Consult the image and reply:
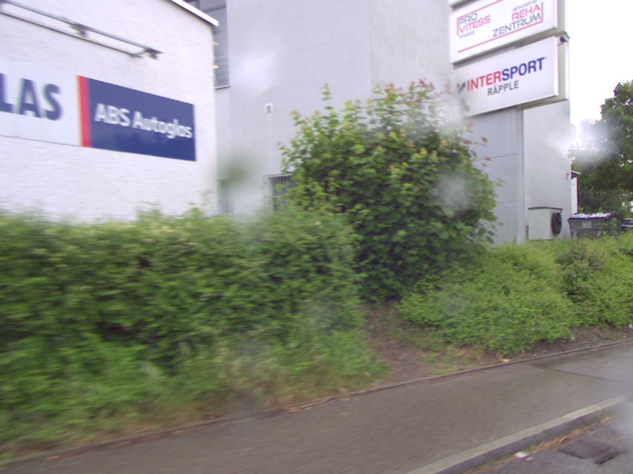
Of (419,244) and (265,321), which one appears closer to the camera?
(265,321)

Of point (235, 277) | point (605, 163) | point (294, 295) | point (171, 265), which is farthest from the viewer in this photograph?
point (605, 163)

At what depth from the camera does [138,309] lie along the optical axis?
468 cm

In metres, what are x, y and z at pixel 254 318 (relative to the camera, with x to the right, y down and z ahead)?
(-0.63, 0.81, 5.40)

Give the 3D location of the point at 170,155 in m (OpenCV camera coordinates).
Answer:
(-2.50, -1.36, 9.32)

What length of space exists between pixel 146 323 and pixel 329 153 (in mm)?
4680

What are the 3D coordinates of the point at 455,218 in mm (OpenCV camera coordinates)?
(2162, -281, 7858)

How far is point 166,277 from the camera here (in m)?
4.78

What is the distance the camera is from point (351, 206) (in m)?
8.19

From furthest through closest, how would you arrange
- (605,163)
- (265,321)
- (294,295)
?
(605,163) → (294,295) → (265,321)

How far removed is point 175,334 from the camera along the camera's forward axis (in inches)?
191

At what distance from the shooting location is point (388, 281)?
7.81m

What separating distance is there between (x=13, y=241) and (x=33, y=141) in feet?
13.3

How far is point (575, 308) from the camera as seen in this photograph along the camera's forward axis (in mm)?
8619

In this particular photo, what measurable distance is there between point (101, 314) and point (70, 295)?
41 cm

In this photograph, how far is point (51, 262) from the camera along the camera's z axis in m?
4.25

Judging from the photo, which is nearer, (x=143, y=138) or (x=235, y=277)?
(x=235, y=277)

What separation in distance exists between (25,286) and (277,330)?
243cm

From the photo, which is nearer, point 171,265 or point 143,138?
point 171,265

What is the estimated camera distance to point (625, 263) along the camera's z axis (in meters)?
10.7

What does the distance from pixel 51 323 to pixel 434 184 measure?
5646 millimetres

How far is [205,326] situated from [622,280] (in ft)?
28.5

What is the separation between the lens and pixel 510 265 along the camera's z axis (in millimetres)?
8452
